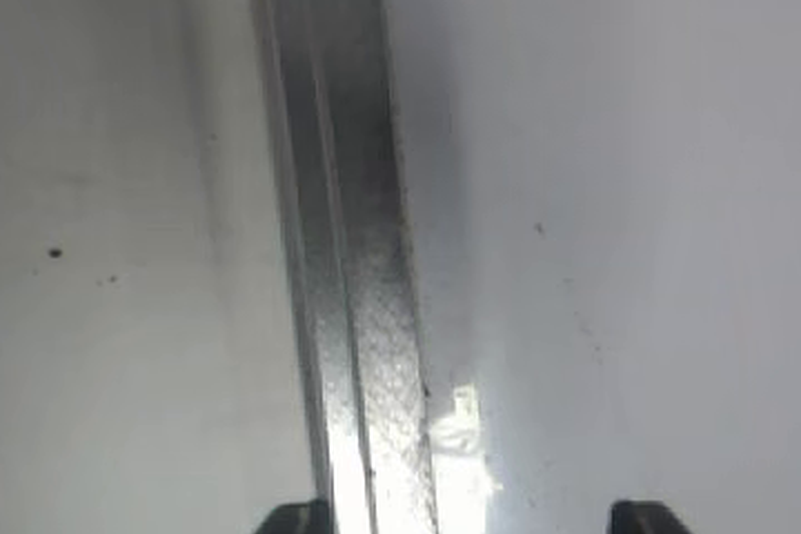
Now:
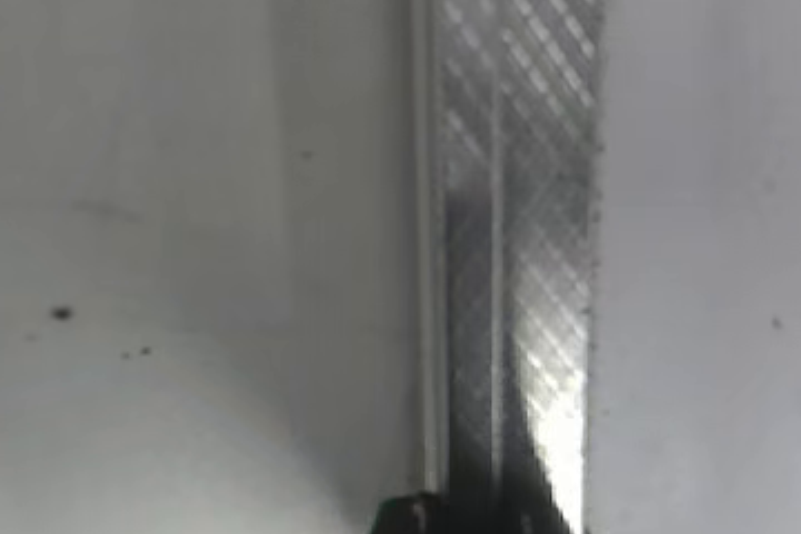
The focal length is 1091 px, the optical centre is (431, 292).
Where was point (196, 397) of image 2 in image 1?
[149, 311]
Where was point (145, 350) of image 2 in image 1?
[112, 278]
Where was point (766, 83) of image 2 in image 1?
[516, 67]
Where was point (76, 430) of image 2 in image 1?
[67, 338]
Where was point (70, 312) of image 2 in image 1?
[60, 252]
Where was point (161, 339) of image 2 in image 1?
[122, 269]
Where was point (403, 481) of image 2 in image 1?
[302, 372]
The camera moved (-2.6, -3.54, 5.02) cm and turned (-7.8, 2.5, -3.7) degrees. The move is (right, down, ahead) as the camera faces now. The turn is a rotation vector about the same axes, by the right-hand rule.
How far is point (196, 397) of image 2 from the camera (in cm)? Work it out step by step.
Match in image 1: (149, 311)
Lens distortion: small
Corrected for the turn = (149, 311) rotated by (7.8, -2.5, 3.7) degrees = (99, 141)
Shift in y = 141 − 397 = -256 px
Pixels from centre = 141 − 292 = -151 px
Depth = (focal length × move down − pixels from centre × move ahead) ÷ shift = (1091 × (-3.54) − (-151) × 5.02) ÷ (-256) = (-3862.14 − (-758.02)) ÷ (-256) = -3104.12 ÷ (-256) = 12.1 cm
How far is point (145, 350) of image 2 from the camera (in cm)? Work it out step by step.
Match in image 1: (112, 278)
Lens distortion: small
Corrected for the turn = (112, 278) rotated by (7.8, -2.5, 3.7) degrees = (62, 104)
Shift in y = 104 − 350 = -246 px
Pixels from centre = 104 − 292 = -188 px
Depth = (focal length × move down − pixels from centre × move ahead) ÷ shift = (1091 × (-3.54) − (-188) × 5.02) ÷ (-246) = (-3862.14 − (-943.76)) ÷ (-246) = -2918.38 ÷ (-246) = 11.9 cm
